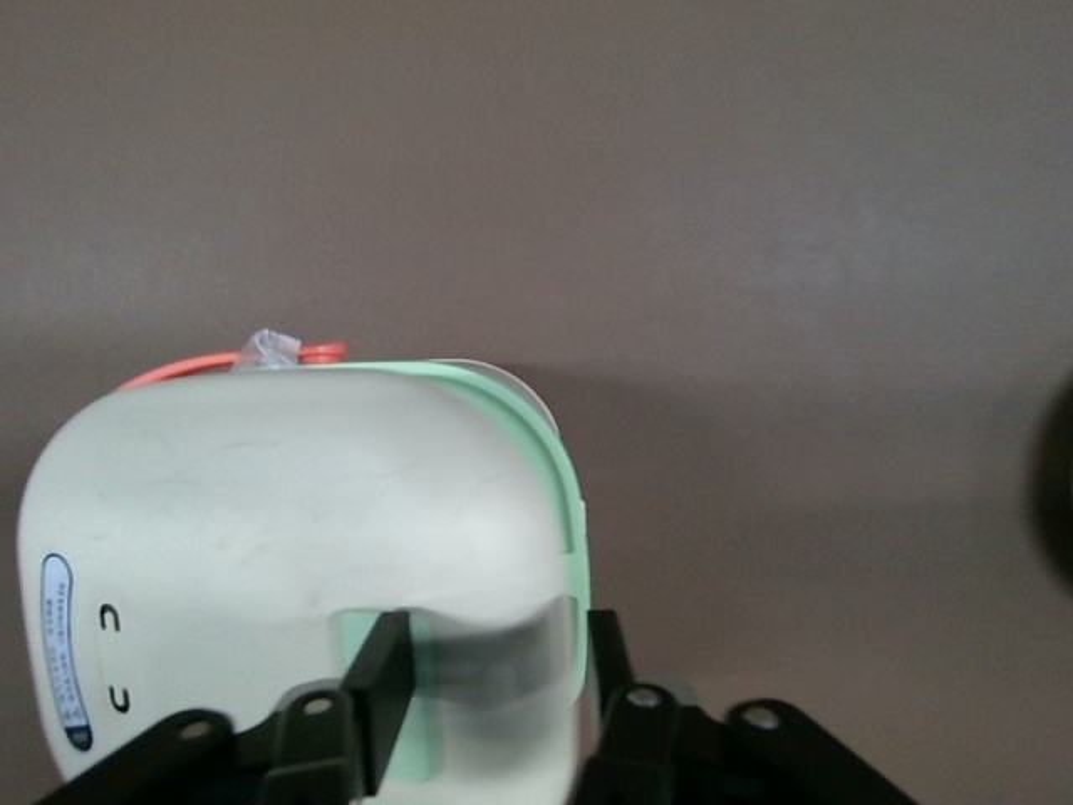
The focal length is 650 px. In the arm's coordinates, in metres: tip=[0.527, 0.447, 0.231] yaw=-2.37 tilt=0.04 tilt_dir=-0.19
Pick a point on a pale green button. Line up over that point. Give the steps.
Pale green button: pixel (421, 725)
Where the gripper would land: (503, 625)
Offset right in the picture ≈ -0.019 m
Offset up in the picture ≈ -0.021 m
Picture right, in the arm's axes = (cos(yaw), sin(yaw)) = (cos(-2.37), sin(-2.37)) = (-0.717, -0.697)
Picture up, in the arm's axes = (-sin(yaw), cos(yaw)) = (0.697, -0.717)
Move = offset right × picture right + offset up × picture up = -0.019 × (-0.717, -0.697) + (-0.021) × (0.697, -0.717) = (-0.001, 0.028) m
Goal = tip + move = (0.527, 0.447) + (-0.001, 0.028) = (0.526, 0.475) m
Distance to move = √((-0.001)² + 0.028²) = 0.028 m
Already lined up (within 0.02 m)? 0.028 ≥ 0.02, so no
